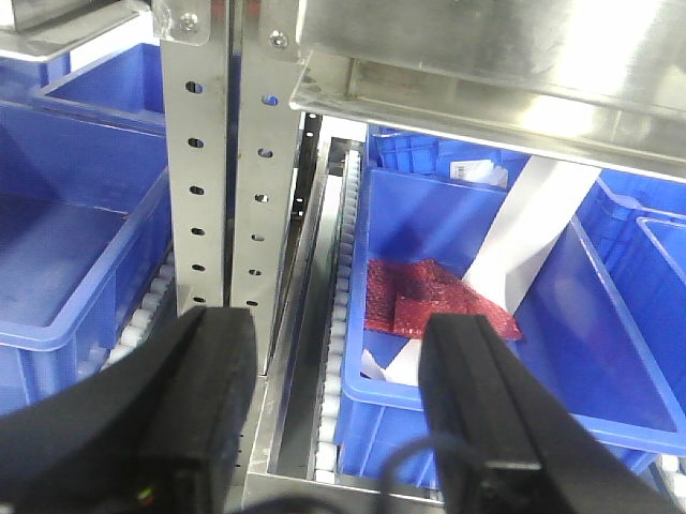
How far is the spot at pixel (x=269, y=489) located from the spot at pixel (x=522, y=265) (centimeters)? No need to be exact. Best guess: 51 cm.
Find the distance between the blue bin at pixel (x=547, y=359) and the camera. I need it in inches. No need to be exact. It's roughly 31 in from the lens.
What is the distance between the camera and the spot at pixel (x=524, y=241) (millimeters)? Depth: 812 mm.
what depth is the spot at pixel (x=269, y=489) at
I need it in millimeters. Its depth is about 555 mm.
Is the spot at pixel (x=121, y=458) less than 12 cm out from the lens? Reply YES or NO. YES.
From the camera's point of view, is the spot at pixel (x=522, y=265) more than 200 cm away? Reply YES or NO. NO.
